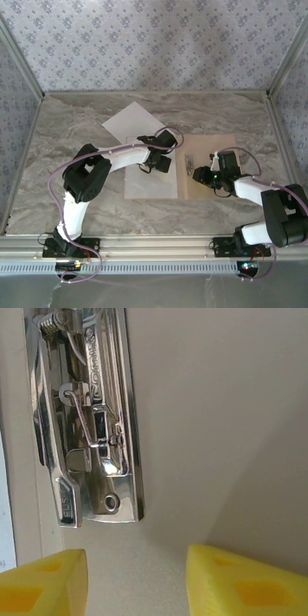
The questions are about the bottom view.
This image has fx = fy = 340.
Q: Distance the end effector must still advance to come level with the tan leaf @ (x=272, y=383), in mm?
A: 6 mm
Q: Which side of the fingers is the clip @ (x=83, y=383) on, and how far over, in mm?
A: left: 17 mm
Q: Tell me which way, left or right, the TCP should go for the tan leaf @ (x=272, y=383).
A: right
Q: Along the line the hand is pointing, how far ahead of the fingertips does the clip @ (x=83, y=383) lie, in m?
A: 0.034 m
